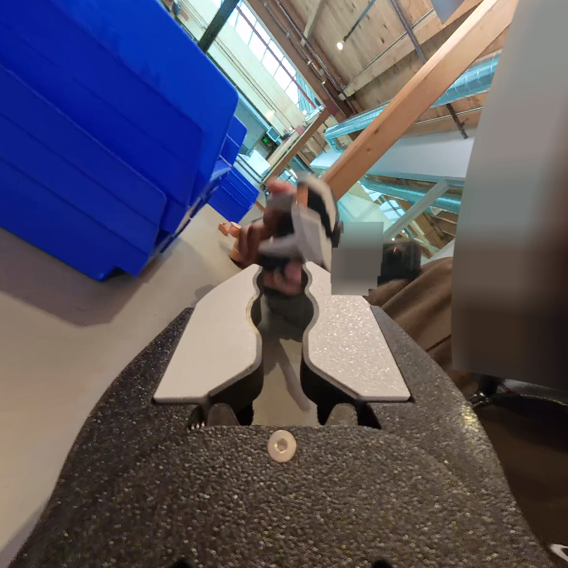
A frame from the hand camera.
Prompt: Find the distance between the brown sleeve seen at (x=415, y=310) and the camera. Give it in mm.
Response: In camera coordinates, the brown sleeve seen at (x=415, y=310) has a depth of 348 mm.

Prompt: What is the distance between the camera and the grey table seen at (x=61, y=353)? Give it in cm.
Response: The camera is separated from the grey table seen at (x=61, y=353) by 14.5 cm.

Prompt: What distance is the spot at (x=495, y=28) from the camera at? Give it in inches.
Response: The spot at (x=495, y=28) lies at roughly 53.5 in from the camera.

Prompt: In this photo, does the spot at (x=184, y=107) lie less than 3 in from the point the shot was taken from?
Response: No

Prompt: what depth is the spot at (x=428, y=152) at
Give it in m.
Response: The estimated depth of the spot at (x=428, y=152) from the camera is 3.490 m.

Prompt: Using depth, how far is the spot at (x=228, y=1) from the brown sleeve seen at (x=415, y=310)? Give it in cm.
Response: distance from the spot at (x=228, y=1) to the brown sleeve seen at (x=415, y=310) is roughly 154.5 cm

